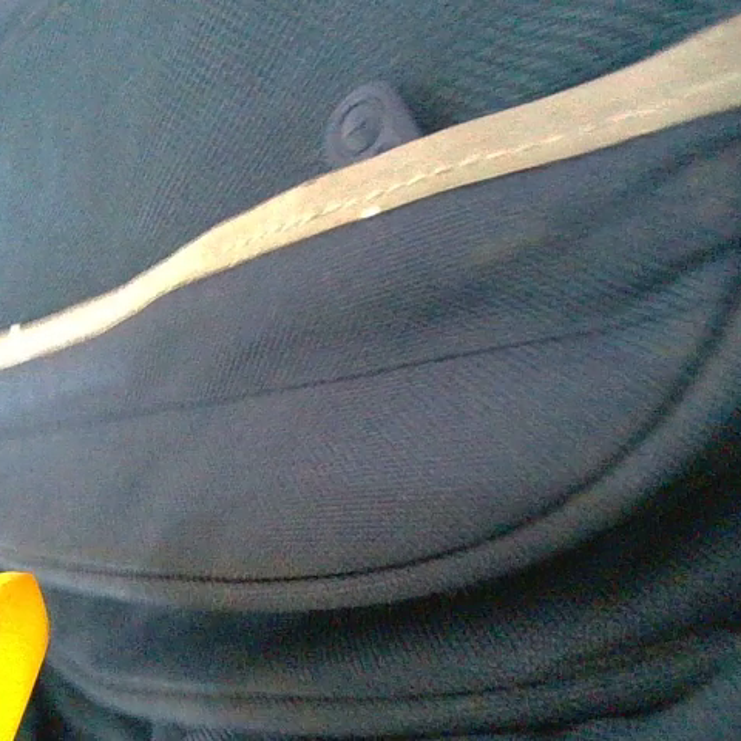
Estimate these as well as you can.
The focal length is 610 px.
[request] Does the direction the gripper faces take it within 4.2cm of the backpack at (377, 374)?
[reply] Yep.
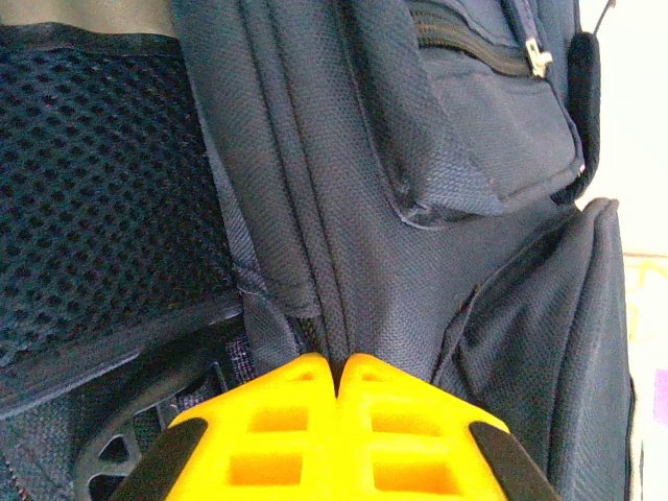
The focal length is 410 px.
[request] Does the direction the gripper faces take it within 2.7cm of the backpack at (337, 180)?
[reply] Nope.
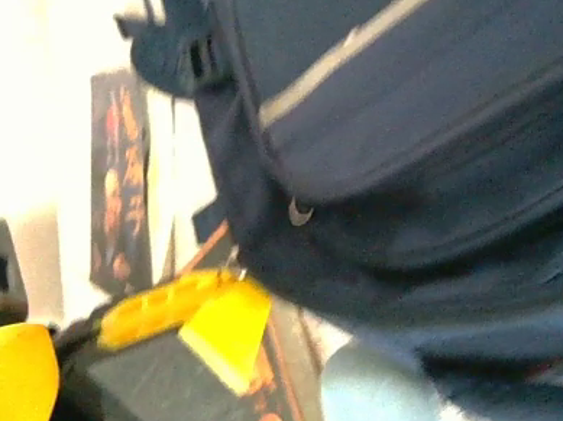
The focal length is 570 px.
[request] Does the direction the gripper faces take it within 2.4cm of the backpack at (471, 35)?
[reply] Nope.
